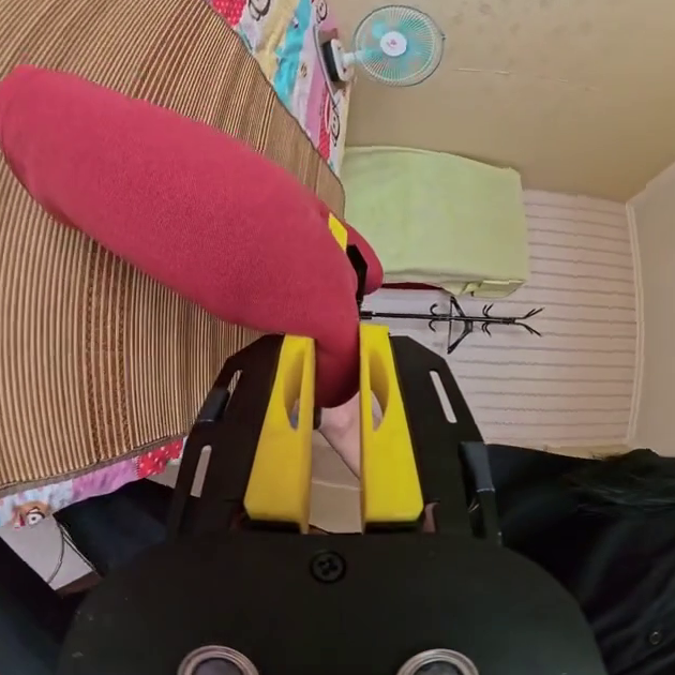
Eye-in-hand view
the point at [339, 123] z-depth (m) ... 1.1
dist the point at [391, 234] to the point at [544, 250] (m) ... 1.4
the point at [576, 380] → the point at [410, 175] length (m) ... 2.1
the point at [391, 234] depth value (m) ... 2.0
depth to the point at [593, 346] (m) ... 2.0
which farther the point at [101, 425] or the point at [576, 380] ... point at [576, 380]
3D distance between the point at [339, 123] and the point at [101, 425] (m) ... 1.3
